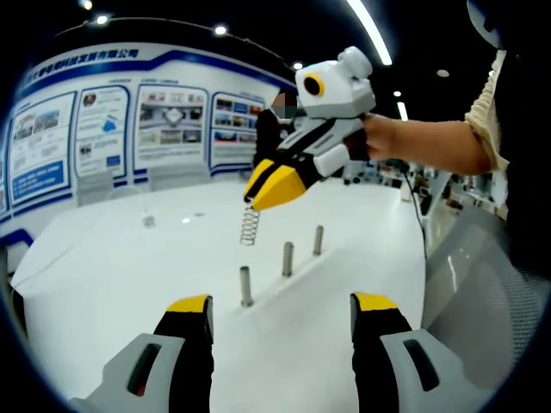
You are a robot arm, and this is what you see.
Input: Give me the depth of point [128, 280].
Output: 20.7 cm
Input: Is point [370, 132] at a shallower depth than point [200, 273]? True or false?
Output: true
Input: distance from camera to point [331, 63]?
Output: 13.2 cm
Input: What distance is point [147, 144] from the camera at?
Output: 156.9 cm
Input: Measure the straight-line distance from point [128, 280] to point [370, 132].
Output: 39.7 cm
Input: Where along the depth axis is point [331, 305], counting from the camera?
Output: 21.4 cm
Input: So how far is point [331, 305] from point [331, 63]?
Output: 28.5 cm
